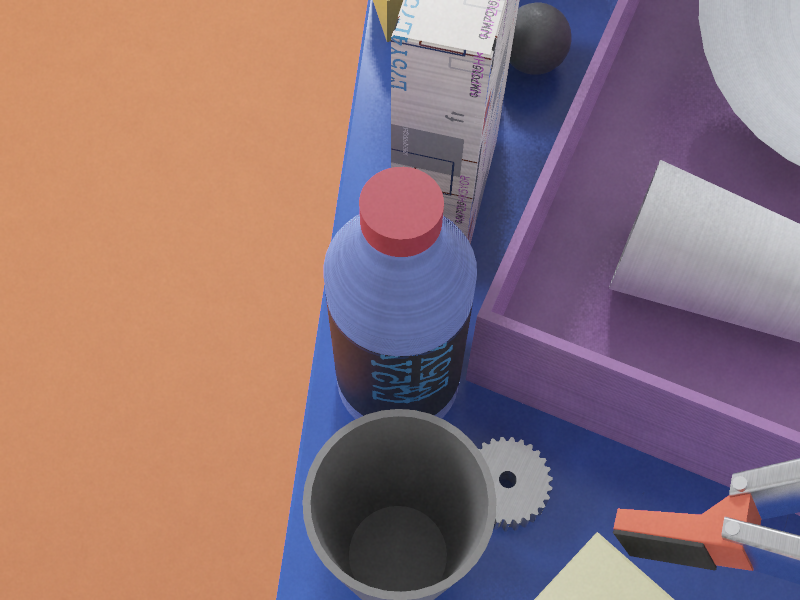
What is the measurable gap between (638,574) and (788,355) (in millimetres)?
234

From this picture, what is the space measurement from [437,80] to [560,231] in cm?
17.5

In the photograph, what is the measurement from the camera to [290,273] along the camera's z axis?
4.919 ft

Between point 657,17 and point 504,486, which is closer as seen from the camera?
point 504,486

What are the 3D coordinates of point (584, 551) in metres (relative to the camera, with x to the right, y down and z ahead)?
(0.060, 0.082, 0.332)

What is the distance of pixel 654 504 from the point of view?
0.480 m

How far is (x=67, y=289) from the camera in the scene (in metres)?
1.485

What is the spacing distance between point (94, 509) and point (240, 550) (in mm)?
204

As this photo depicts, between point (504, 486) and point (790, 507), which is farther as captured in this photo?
point (504, 486)

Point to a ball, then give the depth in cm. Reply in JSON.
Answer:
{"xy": [540, 39], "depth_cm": 55.9}

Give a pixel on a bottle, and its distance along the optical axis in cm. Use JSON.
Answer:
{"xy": [399, 298], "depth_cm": 37.9}

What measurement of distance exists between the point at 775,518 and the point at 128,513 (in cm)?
103.1

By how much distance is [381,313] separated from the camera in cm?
38.4

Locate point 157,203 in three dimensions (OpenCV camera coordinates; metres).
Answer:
(-0.371, -0.147, 1.550)

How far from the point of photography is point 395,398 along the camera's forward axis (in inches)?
17.63

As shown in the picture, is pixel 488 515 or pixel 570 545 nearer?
pixel 488 515

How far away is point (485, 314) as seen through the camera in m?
0.440

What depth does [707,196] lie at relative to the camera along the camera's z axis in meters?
0.477

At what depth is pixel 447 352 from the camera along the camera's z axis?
0.420 metres
